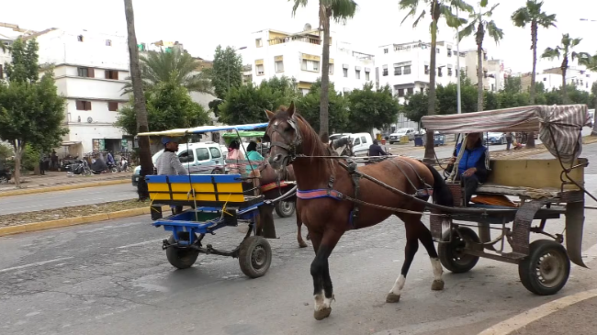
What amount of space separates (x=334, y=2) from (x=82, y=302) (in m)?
16.5

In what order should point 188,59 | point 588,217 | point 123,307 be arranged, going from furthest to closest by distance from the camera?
point 188,59, point 588,217, point 123,307

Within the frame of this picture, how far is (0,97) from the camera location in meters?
24.5

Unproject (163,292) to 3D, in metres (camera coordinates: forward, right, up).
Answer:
(6.29, -1.67, -1.56)

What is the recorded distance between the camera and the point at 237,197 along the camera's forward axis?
6.67 m

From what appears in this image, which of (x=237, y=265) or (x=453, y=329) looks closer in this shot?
(x=453, y=329)

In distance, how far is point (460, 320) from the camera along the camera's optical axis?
4.77 m

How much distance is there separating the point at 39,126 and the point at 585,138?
43.0 meters

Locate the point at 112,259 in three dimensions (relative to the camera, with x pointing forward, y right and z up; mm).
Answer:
(8248, -3031, -1497)

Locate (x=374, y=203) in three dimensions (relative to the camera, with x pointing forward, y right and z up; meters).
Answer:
(5.34, 0.81, -0.38)

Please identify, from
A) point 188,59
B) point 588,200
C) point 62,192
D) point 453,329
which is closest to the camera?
point 453,329

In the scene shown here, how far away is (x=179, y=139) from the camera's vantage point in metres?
7.70

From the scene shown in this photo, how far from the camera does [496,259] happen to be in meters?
5.49

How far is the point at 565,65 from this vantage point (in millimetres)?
44230

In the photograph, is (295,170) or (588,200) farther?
(588,200)

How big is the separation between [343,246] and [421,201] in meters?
2.95

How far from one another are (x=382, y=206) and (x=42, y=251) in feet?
22.7

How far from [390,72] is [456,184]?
71092mm

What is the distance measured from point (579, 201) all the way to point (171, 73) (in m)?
34.4

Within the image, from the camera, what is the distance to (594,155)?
27680mm

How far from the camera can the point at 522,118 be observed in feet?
17.1

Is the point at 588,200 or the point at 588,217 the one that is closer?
the point at 588,217

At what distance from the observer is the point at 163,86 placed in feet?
100
